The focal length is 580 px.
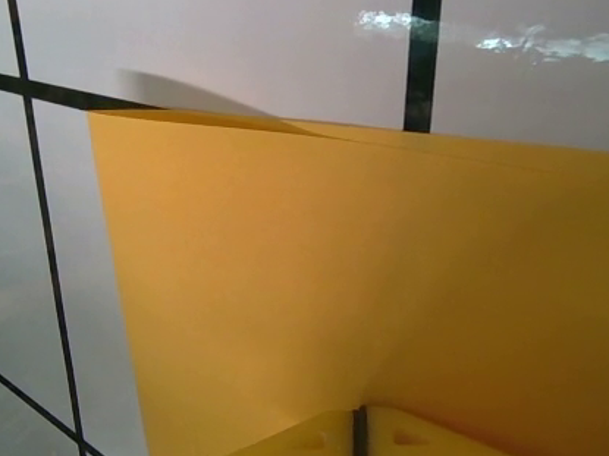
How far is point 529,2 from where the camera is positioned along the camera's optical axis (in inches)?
2.37

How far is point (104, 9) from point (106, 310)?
0.221 ft

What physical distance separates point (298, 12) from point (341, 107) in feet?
0.047

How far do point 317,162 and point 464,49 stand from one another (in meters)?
0.028

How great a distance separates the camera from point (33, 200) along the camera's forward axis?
14.7cm

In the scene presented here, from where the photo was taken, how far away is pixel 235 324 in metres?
0.108

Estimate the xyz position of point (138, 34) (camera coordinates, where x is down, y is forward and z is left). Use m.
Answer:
(-0.034, 0.103, 0.029)

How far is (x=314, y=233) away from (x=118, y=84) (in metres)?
0.051

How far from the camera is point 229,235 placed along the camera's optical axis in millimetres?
103

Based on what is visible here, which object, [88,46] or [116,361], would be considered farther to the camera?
[116,361]

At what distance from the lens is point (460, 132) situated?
69mm

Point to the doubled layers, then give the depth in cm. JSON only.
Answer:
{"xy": [394, 266], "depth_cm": 8.1}

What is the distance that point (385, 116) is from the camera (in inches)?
2.98

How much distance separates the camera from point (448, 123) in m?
0.070

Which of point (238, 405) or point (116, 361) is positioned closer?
point (238, 405)

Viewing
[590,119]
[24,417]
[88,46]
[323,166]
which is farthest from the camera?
[24,417]

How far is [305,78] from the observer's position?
0.082m

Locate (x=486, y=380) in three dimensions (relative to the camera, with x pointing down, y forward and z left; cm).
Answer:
(2.1, 7.7, -2.5)
